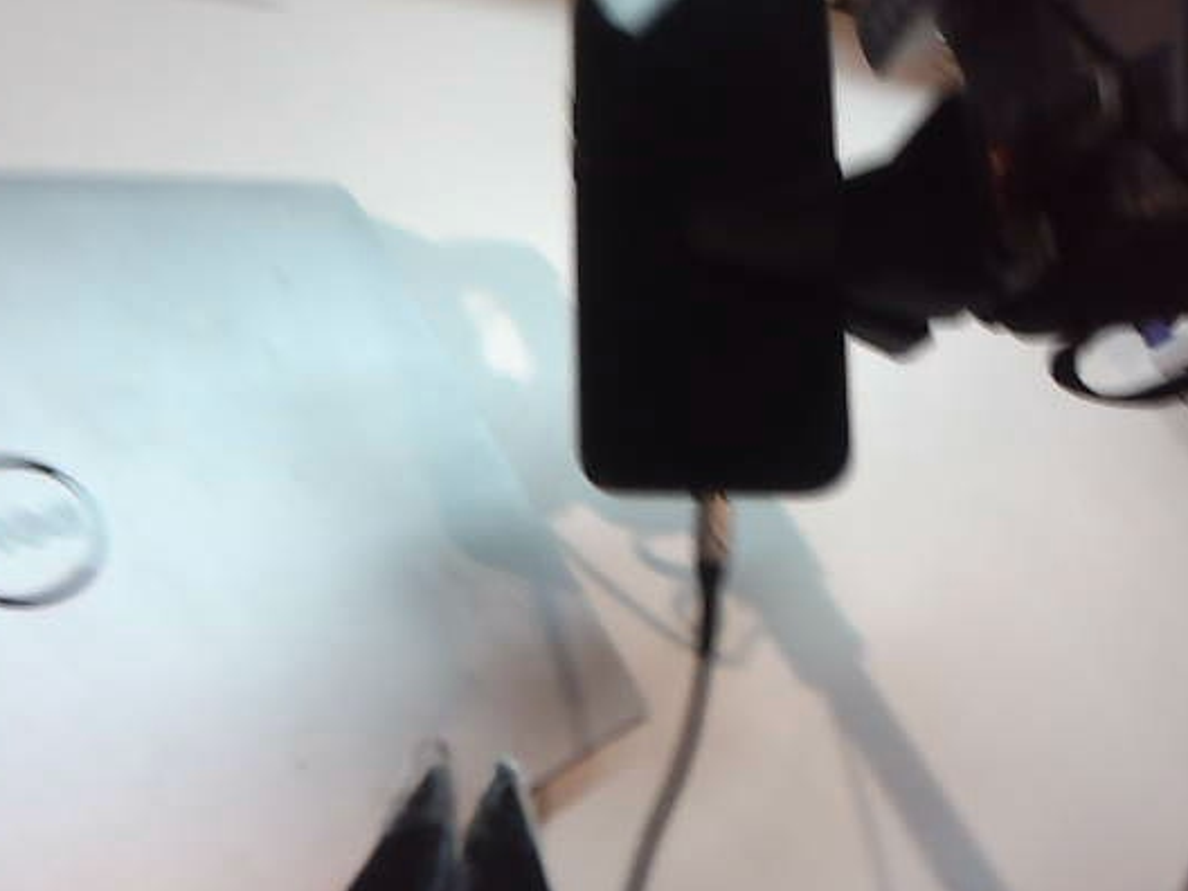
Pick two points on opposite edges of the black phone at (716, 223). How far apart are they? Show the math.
Real size ≈ 7.5 cm
Opposite edges: (578, 226), (836, 222)
Size in pixels = √((836 - 578)² + (226 - 222)²) = 258 px
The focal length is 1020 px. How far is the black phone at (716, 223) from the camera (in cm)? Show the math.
Depth = focal length · real size / size in pixels = 1020 · 7.5 / 258 = 29.7 cm
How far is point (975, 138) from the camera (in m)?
0.282
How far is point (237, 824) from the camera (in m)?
0.243
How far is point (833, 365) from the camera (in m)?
0.297
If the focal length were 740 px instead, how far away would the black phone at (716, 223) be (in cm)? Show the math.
Depth = focal length · real size / size in pixels = 740 · 7.5 / 258 = 21.5 cm
